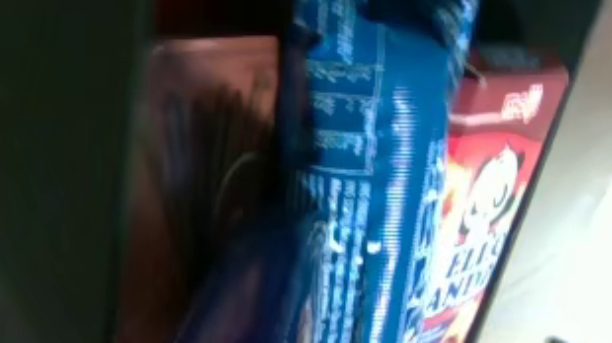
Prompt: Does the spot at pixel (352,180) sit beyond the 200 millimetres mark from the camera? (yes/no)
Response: no

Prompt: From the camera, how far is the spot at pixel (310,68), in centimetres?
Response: about 13.9 centimetres

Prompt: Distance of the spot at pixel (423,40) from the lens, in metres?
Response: about 0.140 metres

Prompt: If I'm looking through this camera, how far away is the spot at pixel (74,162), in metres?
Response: about 0.085 metres

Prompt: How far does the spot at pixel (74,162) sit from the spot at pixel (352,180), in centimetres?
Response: about 7.1 centimetres

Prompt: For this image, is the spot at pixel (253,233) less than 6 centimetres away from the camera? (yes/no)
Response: no

